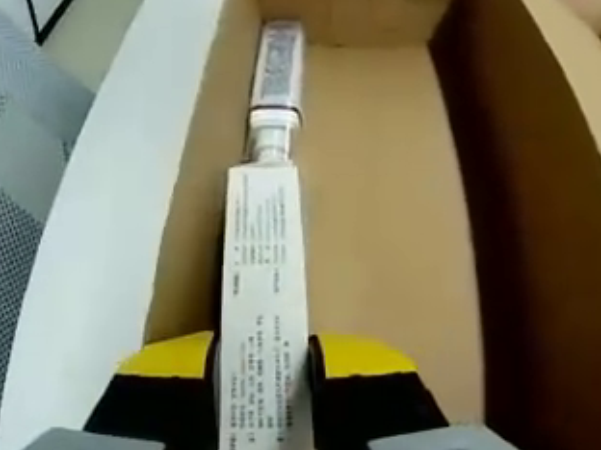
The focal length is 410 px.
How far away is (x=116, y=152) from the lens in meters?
0.245

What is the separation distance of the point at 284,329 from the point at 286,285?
0.015 meters

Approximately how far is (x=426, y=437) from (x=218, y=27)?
0.175 m

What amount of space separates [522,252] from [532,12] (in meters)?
0.117

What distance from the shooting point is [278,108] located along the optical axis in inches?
8.38

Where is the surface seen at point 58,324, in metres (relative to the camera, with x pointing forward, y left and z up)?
(0.194, 0.132, -0.061)

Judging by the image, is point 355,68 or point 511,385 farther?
point 355,68

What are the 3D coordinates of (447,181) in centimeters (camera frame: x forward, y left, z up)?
(21.9, -8.4, 2.2)

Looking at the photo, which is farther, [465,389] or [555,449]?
[465,389]

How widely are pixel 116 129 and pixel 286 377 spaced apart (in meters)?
0.217

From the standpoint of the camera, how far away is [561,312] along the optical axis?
0.459 ft

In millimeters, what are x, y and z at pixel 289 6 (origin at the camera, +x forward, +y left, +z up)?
(239, 5, 143)

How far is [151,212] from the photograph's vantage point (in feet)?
0.733

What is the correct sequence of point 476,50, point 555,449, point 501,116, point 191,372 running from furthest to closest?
1. point 476,50
2. point 501,116
3. point 555,449
4. point 191,372

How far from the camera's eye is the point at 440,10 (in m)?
0.237

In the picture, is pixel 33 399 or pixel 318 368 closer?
pixel 318 368

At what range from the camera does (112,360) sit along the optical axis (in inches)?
7.32

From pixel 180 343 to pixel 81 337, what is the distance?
120mm

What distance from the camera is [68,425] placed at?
0.169m

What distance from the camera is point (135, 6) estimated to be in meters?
1.630

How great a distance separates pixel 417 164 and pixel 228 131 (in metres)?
0.110

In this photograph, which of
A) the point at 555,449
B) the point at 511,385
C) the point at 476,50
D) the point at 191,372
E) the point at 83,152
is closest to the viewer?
the point at 191,372

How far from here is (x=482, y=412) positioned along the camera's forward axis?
0.164 metres
